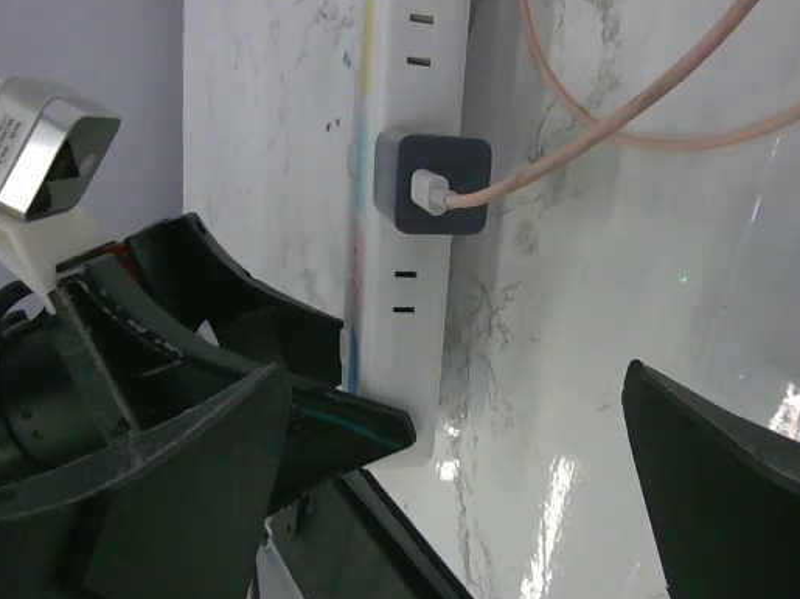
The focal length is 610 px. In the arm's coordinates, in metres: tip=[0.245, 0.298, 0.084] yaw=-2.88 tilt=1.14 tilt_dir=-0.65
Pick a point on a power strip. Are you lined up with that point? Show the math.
Power strip: pixel (412, 30)
Where the gripper would land, going straight down: (635, 350)
Offset right in the image ~ -0.048 m
Offset up in the image ~ 0.102 m
Image right, in the arm's axes = (cos(yaw), sin(yaw)) = (cos(-2.88), sin(-2.88)) = (-0.966, -0.259)
Image up, in the arm's axes = (-sin(yaw), cos(yaw)) = (0.259, -0.966)
Move = offset right * image right + offset up * image up = -0.048 * (-0.966, -0.259) + 0.102 * (0.259, -0.966) = (0.073, -0.086) m
New position = tip + move = (0.245, 0.298) + (0.073, -0.086) = (0.318, 0.212) m
Distance to move = sqrt(0.073**2 + (-0.086)**2) = 0.113 m
Lined up (within 0.02 m)? 0.113 >= 0.02, so no
